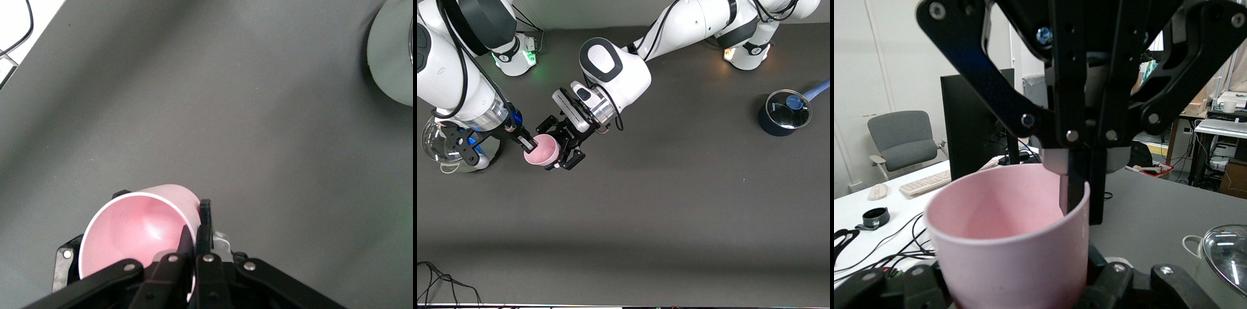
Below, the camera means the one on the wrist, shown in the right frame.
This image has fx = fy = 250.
depth of the cup @ (1008, 245) ... 3.0 inches
camera depth of pixel (1105, 119) ... 4.3 inches
which farther pixel (969, 151) or pixel (1163, 268) ... pixel (969, 151)
pixel (1219, 198)/pixel (932, 77) closer to camera ... pixel (1219, 198)
pixel (1130, 115) depth estimate ... 4.7 inches
